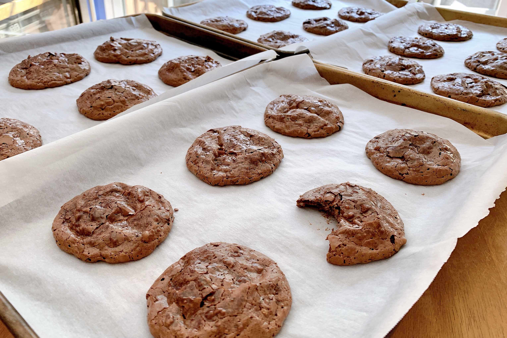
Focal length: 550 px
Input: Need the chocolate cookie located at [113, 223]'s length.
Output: 83 mm
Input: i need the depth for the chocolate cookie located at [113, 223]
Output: 379 mm
